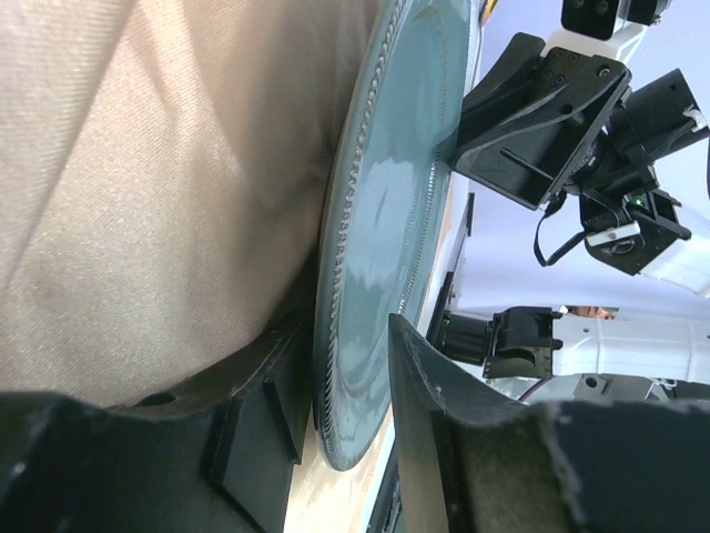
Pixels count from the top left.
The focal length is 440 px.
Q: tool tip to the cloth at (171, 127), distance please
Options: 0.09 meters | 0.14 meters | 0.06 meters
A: 0.09 meters
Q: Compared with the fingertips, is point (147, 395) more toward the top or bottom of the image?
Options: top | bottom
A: bottom
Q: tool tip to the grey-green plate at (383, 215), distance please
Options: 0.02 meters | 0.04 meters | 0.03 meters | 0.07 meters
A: 0.07 meters
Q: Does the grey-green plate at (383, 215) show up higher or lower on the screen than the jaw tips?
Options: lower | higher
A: higher
